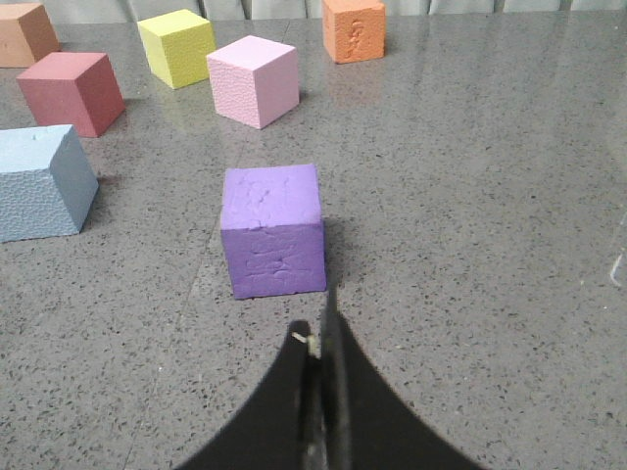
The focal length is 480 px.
Q1. In this picture, how far from the camera is the spot at (161, 179)?
1. 76.8cm
2. 41.1cm
A1. 2

Q2. In this picture, how far from the camera is the spot at (374, 385)?
1. 8.3cm
2. 66.5cm
3. 33.2cm
4. 16.6cm
A2. 1

Q3. In this picture, how far from the camera is the spot at (442, 292)?
1. 30.0cm
2. 14.0cm
3. 20.5cm
A3. 1

Q4. In this picture, how far from the camera is the spot at (621, 137)?
1. 41.9cm
2. 61.4cm
A4. 1

Q5. In this picture, how far from the camera is the spot at (350, 351)?
1. 9.5cm
2. 6.1cm
3. 3.9cm
A5. 1

Q6. In this picture, how far from the camera is the spot at (603, 342)?
1. 46.5cm
2. 15.4cm
3. 26.8cm
4. 8.9cm
A6. 3

